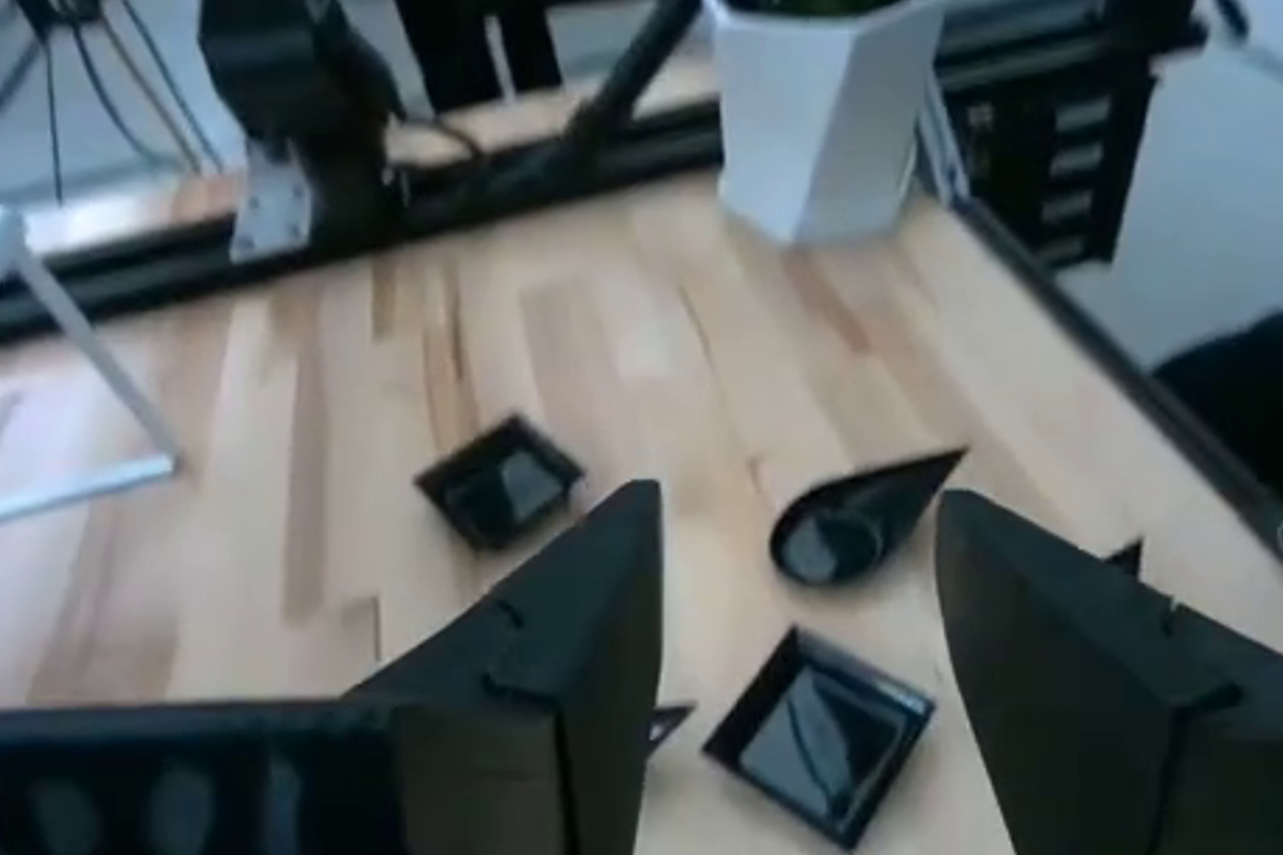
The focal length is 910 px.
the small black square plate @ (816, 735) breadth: 5.9 cm.
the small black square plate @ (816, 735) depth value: 32.6 cm.
